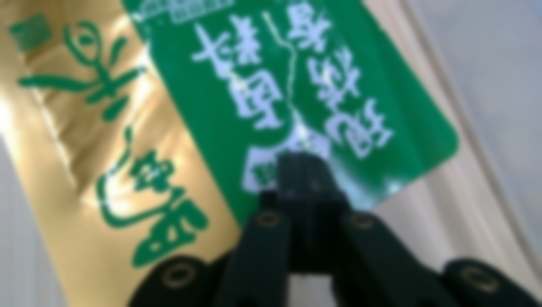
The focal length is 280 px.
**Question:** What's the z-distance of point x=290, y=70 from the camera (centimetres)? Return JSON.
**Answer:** {"answer_cm": 12}

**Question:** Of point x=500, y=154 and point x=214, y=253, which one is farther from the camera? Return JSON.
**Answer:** {"answer": "point x=500, y=154"}

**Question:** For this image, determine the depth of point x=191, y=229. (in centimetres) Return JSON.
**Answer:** {"answer_cm": 10}

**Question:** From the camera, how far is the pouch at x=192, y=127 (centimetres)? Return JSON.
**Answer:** {"answer_cm": 11}

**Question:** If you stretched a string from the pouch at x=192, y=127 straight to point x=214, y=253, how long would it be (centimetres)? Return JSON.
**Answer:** {"answer_cm": 5}

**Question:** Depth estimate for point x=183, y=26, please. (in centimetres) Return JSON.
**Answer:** {"answer_cm": 12}

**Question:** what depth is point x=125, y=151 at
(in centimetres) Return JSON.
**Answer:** {"answer_cm": 10}

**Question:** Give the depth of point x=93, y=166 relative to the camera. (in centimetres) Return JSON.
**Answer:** {"answer_cm": 10}

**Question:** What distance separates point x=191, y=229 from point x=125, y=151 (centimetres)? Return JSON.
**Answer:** {"answer_cm": 4}

